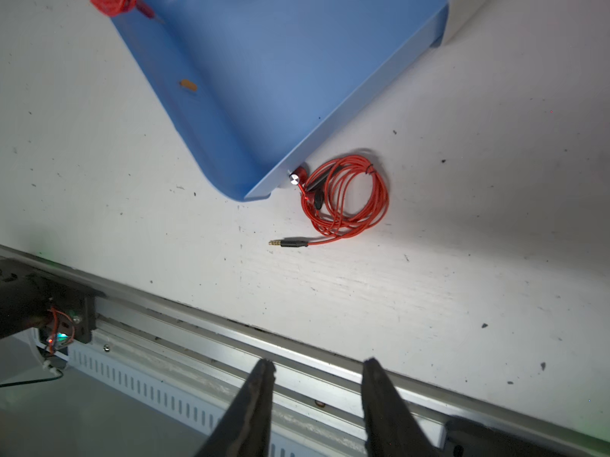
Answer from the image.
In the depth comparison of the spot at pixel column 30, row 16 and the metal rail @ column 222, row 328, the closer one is the metal rail @ column 222, row 328.
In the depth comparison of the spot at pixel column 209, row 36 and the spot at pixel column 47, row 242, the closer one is the spot at pixel column 209, row 36.
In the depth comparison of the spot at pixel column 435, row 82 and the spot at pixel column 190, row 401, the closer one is the spot at pixel column 435, row 82.
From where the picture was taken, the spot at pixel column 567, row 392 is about 168 millimeters away.
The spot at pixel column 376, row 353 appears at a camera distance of 212 millimeters.
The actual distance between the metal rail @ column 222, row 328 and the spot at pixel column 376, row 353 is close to 155 millimeters.
